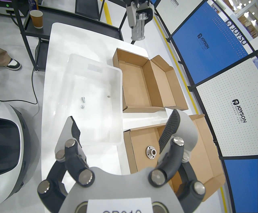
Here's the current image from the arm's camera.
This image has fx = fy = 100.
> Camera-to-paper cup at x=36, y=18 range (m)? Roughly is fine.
0.6 m
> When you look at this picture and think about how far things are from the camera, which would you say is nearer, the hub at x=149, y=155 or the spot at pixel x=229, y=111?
the hub at x=149, y=155
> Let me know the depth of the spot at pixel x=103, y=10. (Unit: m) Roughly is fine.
1.7 m
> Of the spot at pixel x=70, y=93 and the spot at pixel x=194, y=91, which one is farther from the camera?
the spot at pixel x=194, y=91
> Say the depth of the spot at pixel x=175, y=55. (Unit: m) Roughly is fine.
2.3 m
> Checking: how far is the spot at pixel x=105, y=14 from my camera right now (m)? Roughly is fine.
1.7 m
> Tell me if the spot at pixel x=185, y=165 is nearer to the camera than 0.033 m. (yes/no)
no
